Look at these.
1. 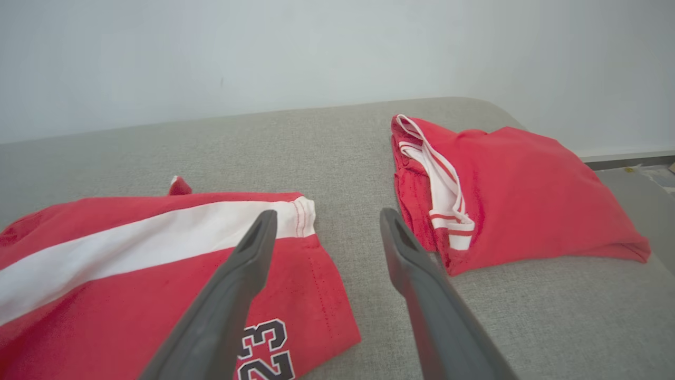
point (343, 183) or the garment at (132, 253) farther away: Point (343, 183).
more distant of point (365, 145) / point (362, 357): Point (365, 145).
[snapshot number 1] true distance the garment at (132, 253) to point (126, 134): 0.294 m.
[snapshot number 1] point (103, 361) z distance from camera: 0.141 m.
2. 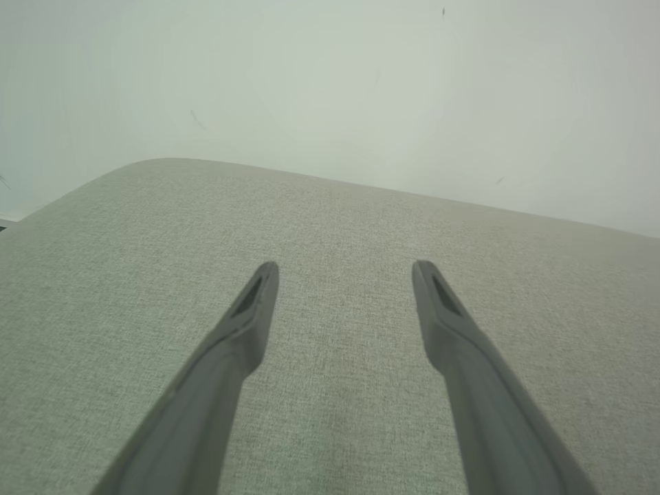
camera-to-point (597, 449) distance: 0.186 m.
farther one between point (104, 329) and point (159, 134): Point (159, 134).
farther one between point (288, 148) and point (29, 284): Point (288, 148).
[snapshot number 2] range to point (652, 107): 0.556 m.
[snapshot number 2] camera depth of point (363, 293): 0.269 m.
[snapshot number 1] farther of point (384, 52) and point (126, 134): Point (384, 52).
